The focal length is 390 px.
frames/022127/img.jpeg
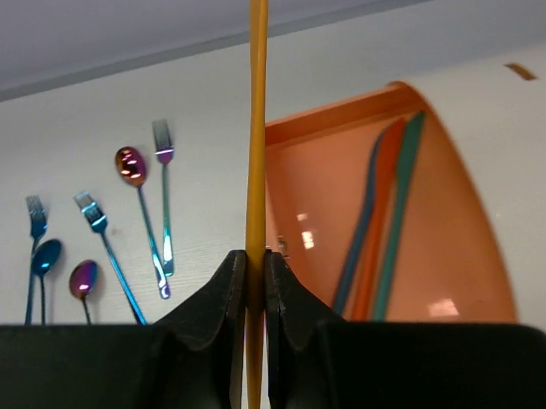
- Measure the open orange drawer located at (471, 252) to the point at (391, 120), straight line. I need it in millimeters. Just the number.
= 109
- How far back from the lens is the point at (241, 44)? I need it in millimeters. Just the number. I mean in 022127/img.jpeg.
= 566
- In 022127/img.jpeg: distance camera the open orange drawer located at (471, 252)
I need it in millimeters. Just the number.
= 254
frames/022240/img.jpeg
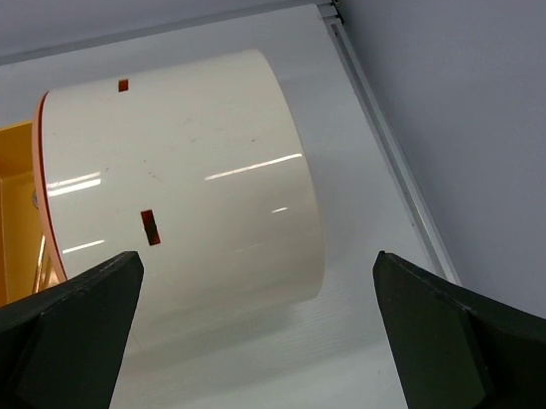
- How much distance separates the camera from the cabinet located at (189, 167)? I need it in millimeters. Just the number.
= 242
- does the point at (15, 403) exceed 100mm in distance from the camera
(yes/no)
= No.
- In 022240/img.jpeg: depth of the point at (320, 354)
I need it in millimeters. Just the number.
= 434
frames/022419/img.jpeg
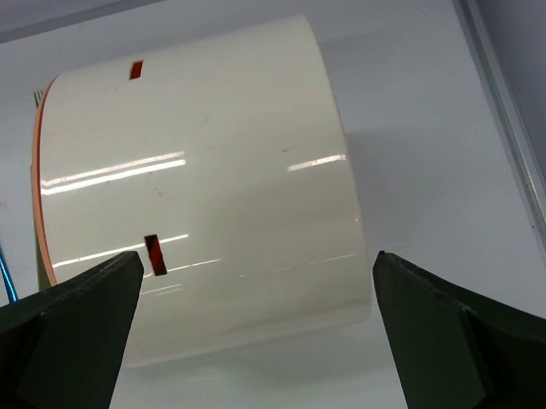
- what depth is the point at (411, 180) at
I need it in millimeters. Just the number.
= 433
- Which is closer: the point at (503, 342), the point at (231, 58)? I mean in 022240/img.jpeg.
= point at (503, 342)
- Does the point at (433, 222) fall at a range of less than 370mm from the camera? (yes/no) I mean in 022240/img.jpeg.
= No.
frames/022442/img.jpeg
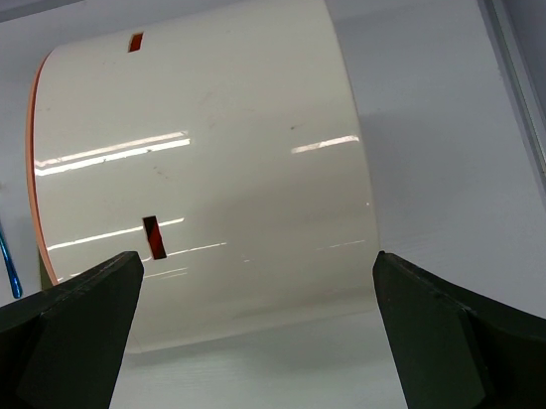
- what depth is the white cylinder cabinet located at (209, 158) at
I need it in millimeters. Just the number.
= 181
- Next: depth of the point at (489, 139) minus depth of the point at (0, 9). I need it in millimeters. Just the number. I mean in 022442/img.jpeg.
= -140
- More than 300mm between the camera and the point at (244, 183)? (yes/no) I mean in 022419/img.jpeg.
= No.
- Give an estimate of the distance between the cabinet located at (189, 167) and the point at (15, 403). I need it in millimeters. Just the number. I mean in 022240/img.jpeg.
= 181
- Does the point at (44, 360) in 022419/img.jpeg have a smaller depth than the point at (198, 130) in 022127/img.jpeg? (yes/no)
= Yes.
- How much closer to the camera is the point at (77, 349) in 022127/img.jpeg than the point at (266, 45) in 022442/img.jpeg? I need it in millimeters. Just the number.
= 165
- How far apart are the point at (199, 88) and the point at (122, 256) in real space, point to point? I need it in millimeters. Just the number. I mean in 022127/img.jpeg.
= 254
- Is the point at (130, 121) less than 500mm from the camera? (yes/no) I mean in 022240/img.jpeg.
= Yes.
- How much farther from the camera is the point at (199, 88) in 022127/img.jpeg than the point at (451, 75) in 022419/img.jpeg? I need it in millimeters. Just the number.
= 93
